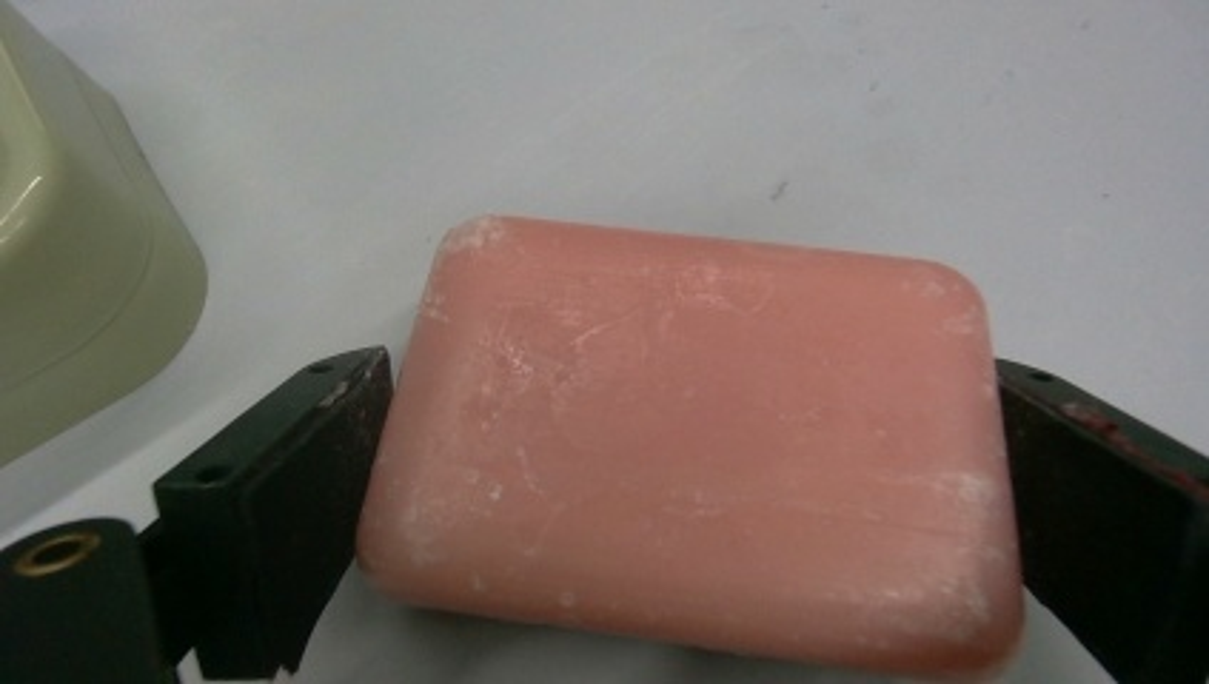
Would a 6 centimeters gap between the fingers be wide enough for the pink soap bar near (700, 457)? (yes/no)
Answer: yes
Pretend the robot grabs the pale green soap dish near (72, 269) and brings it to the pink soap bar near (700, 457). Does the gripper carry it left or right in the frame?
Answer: right
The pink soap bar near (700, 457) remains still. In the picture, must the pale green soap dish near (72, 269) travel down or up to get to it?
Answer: down
